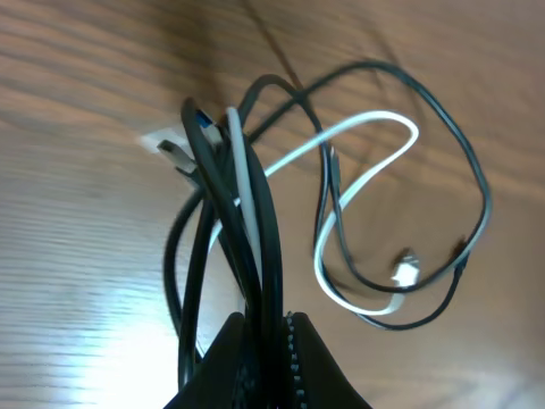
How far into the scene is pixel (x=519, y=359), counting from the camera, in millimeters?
376 millimeters
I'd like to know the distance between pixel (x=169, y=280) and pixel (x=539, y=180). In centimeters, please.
34.4 centimeters
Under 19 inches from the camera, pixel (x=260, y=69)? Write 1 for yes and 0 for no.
1
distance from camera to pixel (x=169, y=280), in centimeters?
24.6 centimeters
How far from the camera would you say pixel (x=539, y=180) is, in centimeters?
34.6 centimeters
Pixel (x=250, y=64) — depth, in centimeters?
24.4 centimeters
